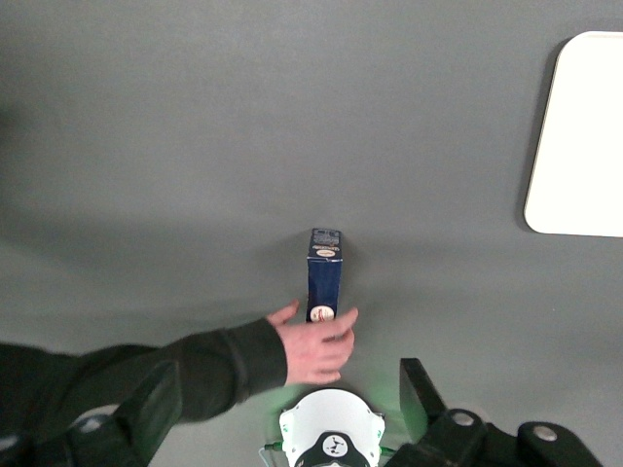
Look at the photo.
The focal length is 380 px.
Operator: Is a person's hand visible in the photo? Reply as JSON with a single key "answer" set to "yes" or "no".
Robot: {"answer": "yes"}
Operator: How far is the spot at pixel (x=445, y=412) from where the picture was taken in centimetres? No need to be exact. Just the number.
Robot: 11
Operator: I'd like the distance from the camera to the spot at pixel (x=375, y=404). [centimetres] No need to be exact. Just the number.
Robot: 63
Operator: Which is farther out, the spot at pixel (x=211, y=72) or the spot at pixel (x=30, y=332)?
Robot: spot at pixel (x=30, y=332)
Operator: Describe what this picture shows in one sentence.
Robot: A person's hand in a dark sleeve reaches toward a small dark blue box on a grey surface, with a white rounded panel to the right and parts of a black gripper and a white device at the bottom.
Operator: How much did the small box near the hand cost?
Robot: The photo doesn't show what the box cost.
